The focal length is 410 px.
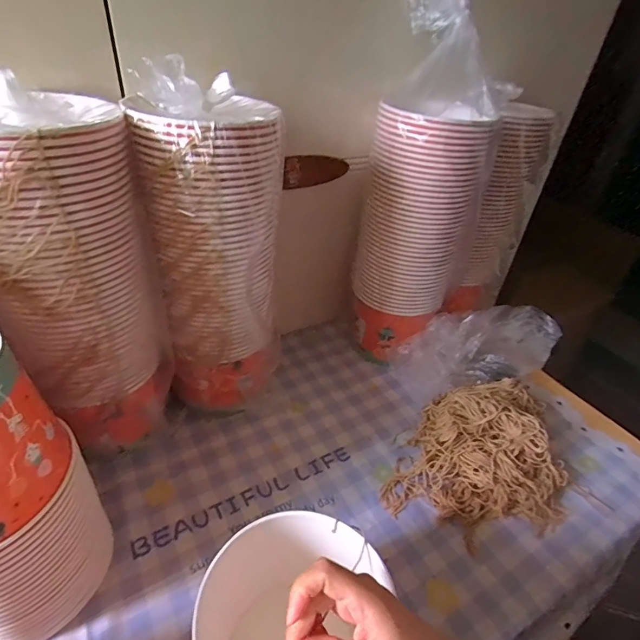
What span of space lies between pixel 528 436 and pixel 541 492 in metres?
0.076

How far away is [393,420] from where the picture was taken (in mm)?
697

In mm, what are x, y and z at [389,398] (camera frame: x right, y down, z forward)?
(122, 138, 727)

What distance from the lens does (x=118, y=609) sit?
44.0 cm

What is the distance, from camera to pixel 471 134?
547 millimetres

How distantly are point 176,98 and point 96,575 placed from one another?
510 millimetres

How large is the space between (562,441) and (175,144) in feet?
2.431

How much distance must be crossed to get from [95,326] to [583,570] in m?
0.660

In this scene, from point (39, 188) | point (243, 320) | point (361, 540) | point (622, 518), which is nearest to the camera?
point (39, 188)

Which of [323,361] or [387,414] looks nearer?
[387,414]

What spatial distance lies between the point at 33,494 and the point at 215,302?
0.260 m

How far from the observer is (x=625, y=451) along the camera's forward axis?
2.287ft

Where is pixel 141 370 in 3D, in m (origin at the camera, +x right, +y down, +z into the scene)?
(-0.220, 0.062, 0.510)

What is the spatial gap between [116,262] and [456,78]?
1.546ft

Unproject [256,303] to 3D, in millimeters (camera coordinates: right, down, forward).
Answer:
(-81, -21, 524)

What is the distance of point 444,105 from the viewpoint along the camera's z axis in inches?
20.80

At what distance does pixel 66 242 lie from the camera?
375 mm

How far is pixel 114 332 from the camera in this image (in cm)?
45.8

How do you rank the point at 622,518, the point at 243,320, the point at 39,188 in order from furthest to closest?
the point at 622,518, the point at 243,320, the point at 39,188

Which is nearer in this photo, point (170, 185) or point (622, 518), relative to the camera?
point (170, 185)

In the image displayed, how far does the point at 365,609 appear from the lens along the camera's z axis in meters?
0.263

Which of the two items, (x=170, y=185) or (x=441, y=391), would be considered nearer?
(x=170, y=185)

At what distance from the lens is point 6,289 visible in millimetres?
380
